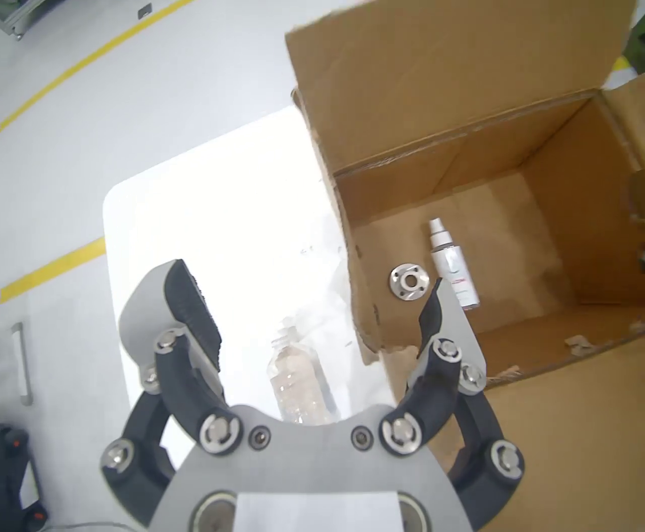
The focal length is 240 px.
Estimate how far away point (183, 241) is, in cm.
46.0
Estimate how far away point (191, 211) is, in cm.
47.0
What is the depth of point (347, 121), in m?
0.214
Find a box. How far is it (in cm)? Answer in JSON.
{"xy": [475, 115], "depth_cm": 23.6}
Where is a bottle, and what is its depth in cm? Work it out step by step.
Pixel: (446, 255)
Edges: (433, 218), (467, 309)
Apparent size = √((467 - 433)² + (309 - 218)²) = 97 px
True size ≈ 14.2 cm
Distance from the camera = focal length · true size / apparent size = 240 · 14.2 / 97 = 35.1 cm
